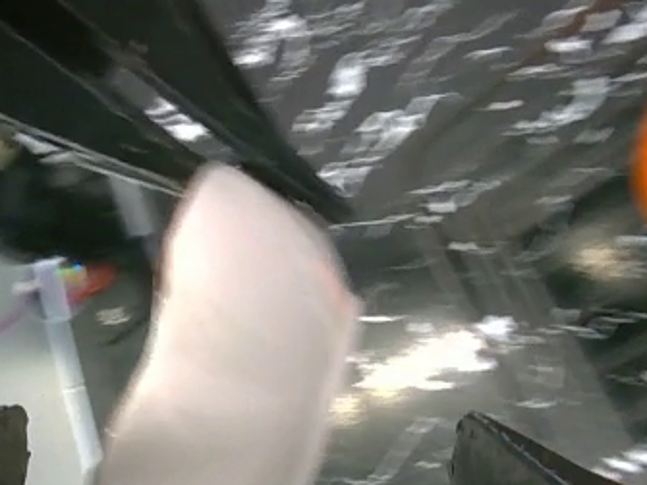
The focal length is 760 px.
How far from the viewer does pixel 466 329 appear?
1.555 ft

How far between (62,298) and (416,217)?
35.4 cm

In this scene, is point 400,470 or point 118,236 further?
point 118,236

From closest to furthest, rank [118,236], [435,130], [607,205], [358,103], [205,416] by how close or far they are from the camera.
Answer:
[205,416], [607,205], [435,130], [358,103], [118,236]

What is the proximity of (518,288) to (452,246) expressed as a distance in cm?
5.2

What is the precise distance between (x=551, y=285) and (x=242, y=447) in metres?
0.344

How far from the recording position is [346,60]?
0.571 metres

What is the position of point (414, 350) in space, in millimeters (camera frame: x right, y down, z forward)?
(57, 70, 489)

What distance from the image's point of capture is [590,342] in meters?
0.433

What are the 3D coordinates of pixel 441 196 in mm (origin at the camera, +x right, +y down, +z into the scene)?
(75, -29, 504)

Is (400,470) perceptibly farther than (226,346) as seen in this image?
Yes

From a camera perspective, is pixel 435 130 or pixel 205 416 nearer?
pixel 205 416

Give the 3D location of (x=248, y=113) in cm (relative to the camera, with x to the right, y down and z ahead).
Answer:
(-1.7, -2.8, 17.0)

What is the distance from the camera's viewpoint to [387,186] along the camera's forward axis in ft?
1.733

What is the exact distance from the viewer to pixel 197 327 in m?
0.138

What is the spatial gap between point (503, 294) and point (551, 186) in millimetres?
69

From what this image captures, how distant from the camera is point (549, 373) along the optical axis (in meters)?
0.441

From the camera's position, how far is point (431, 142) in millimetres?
517

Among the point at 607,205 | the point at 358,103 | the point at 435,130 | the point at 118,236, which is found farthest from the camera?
the point at 118,236

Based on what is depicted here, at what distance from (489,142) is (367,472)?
22.3 centimetres

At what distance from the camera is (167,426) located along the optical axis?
13.5 centimetres

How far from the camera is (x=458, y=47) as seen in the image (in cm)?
52.4

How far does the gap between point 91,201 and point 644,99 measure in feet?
1.360
